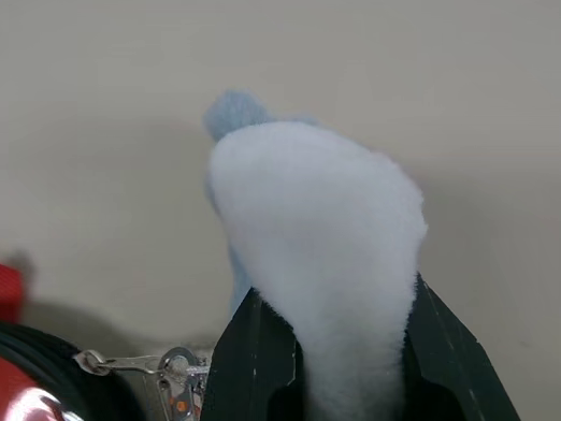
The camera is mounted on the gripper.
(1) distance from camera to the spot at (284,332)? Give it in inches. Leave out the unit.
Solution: 2.4
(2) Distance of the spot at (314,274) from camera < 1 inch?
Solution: no
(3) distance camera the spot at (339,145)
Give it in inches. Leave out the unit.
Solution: 2.9
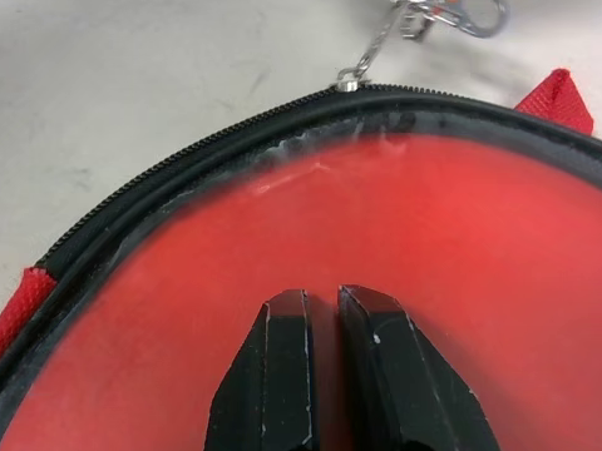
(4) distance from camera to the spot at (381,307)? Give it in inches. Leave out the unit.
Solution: 3.4
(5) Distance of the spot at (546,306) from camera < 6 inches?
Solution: yes
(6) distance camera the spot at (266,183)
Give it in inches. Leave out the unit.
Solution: 4.6
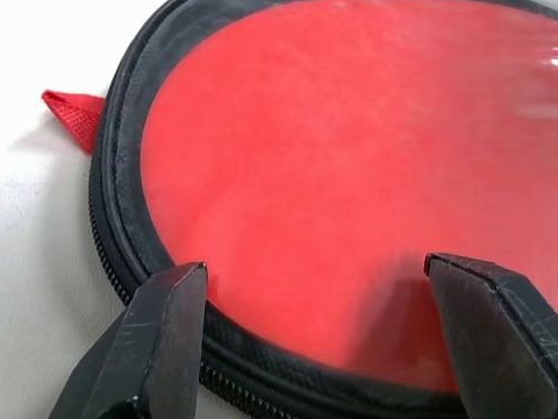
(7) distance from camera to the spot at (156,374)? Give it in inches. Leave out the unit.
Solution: 2.5
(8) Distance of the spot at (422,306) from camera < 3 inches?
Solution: no
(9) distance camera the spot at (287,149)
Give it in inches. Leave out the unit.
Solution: 5.3
